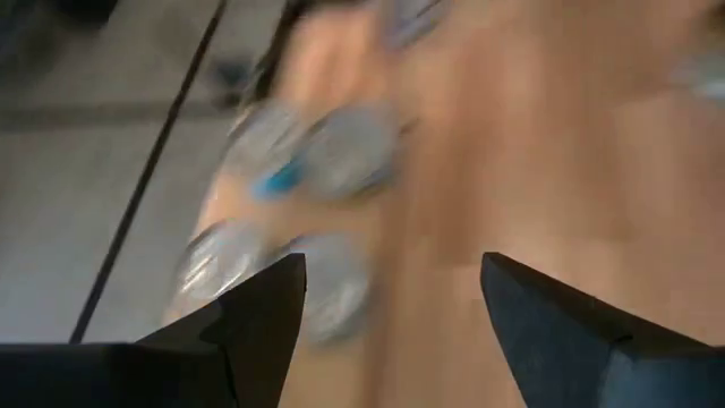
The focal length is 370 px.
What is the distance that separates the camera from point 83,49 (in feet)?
8.357

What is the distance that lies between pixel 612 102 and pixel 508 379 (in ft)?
0.879

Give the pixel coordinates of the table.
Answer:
(392, 266)

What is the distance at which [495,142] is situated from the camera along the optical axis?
362 mm

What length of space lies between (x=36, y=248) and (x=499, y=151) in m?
2.387

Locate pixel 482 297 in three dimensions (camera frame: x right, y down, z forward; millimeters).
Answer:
(99, 76, 309)

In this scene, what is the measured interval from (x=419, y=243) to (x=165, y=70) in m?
2.357

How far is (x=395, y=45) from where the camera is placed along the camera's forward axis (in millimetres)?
454

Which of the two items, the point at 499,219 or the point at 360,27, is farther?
the point at 360,27

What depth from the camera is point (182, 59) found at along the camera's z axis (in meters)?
2.161

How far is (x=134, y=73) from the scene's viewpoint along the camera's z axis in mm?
2254

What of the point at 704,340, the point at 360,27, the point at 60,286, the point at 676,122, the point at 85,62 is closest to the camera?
the point at 704,340

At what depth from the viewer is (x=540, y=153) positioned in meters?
0.343

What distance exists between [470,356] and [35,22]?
13.204 ft

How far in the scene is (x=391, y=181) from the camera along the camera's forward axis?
1.075 feet

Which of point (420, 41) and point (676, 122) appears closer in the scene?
point (676, 122)

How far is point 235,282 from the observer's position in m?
0.299

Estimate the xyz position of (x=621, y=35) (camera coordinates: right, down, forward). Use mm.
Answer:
(258, -173, 366)
